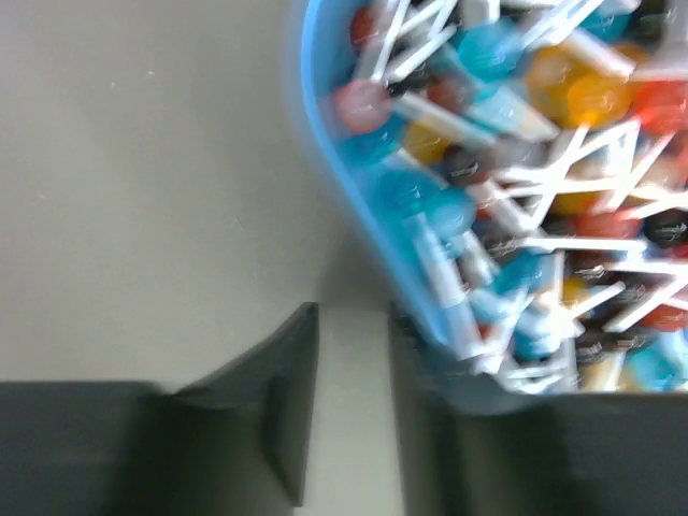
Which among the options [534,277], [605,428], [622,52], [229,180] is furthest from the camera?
[229,180]

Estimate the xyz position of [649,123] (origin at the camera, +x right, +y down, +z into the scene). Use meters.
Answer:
(0.076, -0.034, 0.105)

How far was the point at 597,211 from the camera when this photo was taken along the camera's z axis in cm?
11.4

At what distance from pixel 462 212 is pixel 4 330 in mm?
193

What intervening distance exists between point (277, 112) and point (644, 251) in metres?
0.119

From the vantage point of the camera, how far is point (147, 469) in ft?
0.102

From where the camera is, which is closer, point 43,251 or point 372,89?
point 372,89

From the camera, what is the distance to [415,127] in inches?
4.75

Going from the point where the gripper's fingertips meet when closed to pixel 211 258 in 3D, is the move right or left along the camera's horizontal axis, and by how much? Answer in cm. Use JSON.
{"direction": "left", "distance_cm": 5.2}

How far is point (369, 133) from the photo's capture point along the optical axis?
0.392 ft

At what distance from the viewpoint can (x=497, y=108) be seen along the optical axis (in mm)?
110

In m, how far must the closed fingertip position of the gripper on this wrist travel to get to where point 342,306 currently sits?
0.008

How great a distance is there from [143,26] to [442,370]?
13.8cm

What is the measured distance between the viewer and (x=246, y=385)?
0.078m

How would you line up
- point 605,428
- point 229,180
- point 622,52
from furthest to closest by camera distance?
point 229,180
point 622,52
point 605,428

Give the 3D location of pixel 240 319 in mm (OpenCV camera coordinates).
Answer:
(-42, 24, 162)

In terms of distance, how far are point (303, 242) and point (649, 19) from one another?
0.114m

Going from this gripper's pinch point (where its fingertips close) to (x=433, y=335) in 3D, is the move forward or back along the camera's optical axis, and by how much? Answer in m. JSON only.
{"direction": "back", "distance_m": 0.038}

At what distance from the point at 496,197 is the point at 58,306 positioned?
0.567 ft

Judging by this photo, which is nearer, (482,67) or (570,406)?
(570,406)

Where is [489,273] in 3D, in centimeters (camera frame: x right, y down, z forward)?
(4.3, 0.5, 12.9)

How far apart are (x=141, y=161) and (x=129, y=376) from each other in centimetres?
9.2

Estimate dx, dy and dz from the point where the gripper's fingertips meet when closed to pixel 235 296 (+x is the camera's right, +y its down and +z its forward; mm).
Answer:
(-44, -5, 10)

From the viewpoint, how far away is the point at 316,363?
91 millimetres

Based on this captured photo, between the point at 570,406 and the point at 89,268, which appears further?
the point at 89,268

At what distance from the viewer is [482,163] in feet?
0.375

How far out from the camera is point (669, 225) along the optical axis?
0.116m
